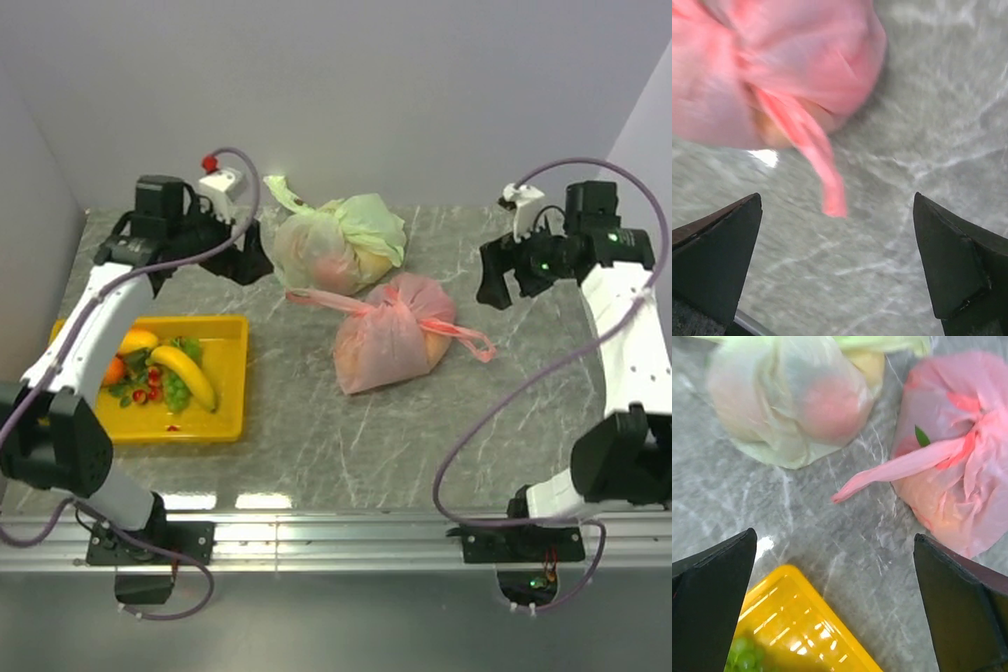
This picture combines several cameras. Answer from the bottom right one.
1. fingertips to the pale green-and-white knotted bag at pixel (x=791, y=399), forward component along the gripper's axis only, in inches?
8.1 inches
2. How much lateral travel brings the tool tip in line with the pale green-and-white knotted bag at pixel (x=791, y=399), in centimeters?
5.8 centimeters left
